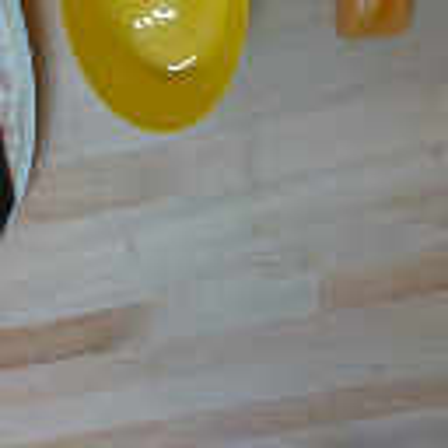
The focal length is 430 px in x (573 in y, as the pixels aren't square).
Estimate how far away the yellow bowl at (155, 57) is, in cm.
29.4
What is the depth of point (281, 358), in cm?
42.3
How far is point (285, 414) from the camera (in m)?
0.450
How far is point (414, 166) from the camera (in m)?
0.352
